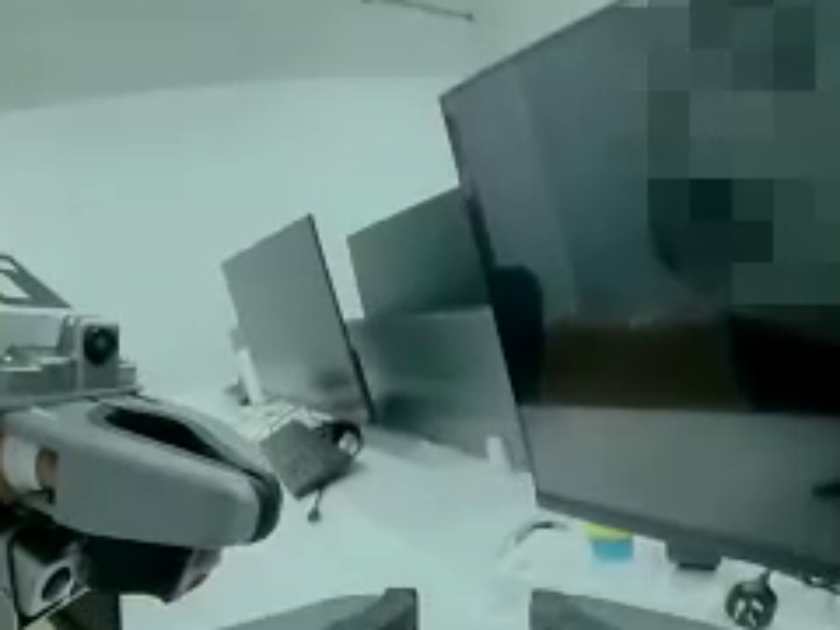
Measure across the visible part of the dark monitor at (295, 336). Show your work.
Real size ≈ 36.1 cm
Endpoints: (266, 241), (319, 411)
Size in the image = sqrt((319 - 266)^2 + (411 - 241)^2) = 178 px
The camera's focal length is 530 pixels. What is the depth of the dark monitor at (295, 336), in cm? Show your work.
Depth = focal length * real size / size in the image = 530 * 36.1 / 178 = 107.5 cm
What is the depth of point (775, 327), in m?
0.273
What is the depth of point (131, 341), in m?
2.698
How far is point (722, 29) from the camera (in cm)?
24.0
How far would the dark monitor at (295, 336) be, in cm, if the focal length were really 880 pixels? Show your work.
Depth = focal length * real size / size in the image = 880 * 36.1 / 178 = 178.5 cm
